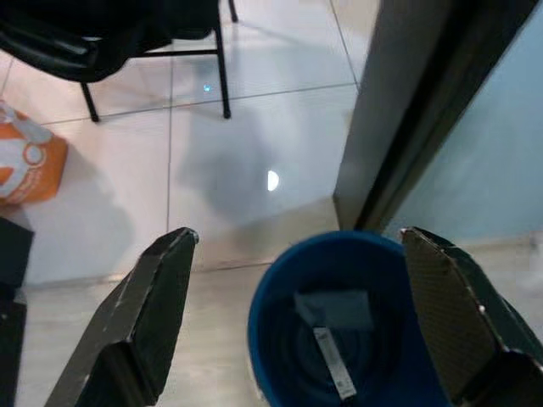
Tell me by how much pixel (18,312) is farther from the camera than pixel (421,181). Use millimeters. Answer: Pixel (18,312) is farther by 299 mm.
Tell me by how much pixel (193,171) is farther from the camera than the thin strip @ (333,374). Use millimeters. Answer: Pixel (193,171) is farther by 251 mm.
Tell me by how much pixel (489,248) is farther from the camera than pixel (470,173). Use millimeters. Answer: Pixel (489,248) is farther by 343 mm.
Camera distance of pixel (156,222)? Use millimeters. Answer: That's 849 mm.
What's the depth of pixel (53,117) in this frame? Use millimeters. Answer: Maybe 972 mm.
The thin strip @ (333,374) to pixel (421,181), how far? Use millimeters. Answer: About 408 mm, straight-line.
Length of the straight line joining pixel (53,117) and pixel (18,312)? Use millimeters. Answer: 539 mm or so.
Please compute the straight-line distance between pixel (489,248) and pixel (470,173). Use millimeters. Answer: I get 443 mm.
